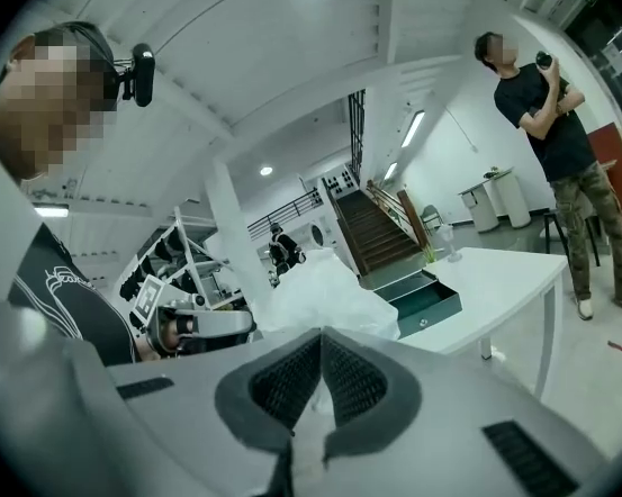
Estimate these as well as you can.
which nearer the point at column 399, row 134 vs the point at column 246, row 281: point at column 246, row 281
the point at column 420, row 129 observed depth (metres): 2.80
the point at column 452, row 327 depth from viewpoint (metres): 0.31
